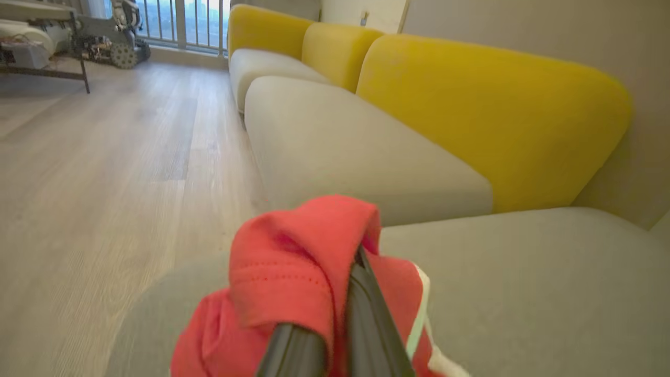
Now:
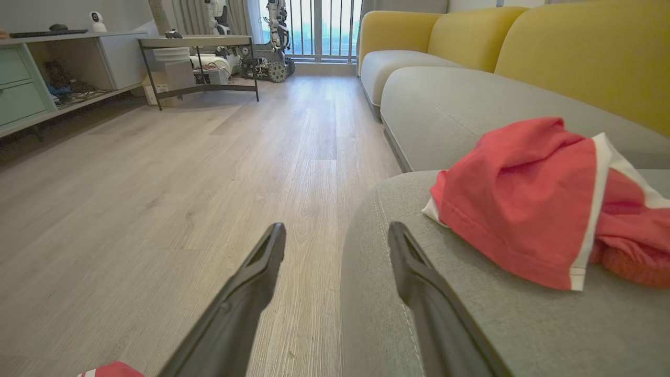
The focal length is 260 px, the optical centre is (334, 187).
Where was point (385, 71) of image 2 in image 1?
[248, 77]
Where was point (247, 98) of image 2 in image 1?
[72, 88]
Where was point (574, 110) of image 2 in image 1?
[405, 146]
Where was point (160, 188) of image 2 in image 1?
out of view
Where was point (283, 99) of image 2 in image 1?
[127, 92]
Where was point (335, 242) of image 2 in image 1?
hidden
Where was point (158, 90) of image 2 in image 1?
out of view
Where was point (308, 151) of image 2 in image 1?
[147, 168]
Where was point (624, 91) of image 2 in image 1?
[445, 127]
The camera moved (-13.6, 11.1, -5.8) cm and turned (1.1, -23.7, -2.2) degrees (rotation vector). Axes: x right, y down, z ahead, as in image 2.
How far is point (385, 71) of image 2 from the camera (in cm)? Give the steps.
Match in image 1: (248, 77)
Lens distortion: small
Without the rotation = (248, 77) rotated by (-1.1, 23.7, 2.2) degrees = (363, 86)
Parallax in x = 363 - 385 = -22 px
Pixels from centre = 363 - 334 = 29 px
Depth = (focal length * move right - pixels from centre * move ahead) / parallax = (260 * (-13.6) - 29 * (-5.8)) / (-22) = (-3536 - (-168.2)) / (-22) = -3367.8 / (-22) = 153.1 cm
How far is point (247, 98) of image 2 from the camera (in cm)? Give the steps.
Match in image 1: (72, 88)
Lens distortion: too large to triangulate
Estimated depth: about 222.0 cm
